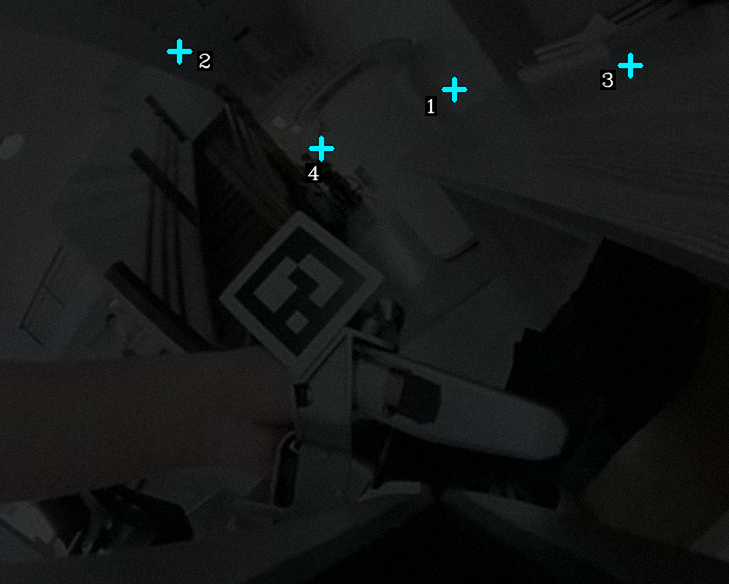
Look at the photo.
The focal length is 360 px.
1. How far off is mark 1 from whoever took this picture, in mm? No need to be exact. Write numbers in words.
One thousand four hundred thirty-two millimetres.
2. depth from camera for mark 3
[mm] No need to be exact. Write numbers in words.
Two hundred forty-seven millimetres.
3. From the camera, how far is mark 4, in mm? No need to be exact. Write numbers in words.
Four thousand seven hundred twenty-three millimetres.
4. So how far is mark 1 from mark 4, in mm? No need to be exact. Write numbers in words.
Three thousand five hundred seventy-one millimetres.
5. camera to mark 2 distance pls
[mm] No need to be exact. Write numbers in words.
Three thousand sixty millimetres.
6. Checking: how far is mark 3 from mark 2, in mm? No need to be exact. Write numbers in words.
Four thousand forty-one millimetres.
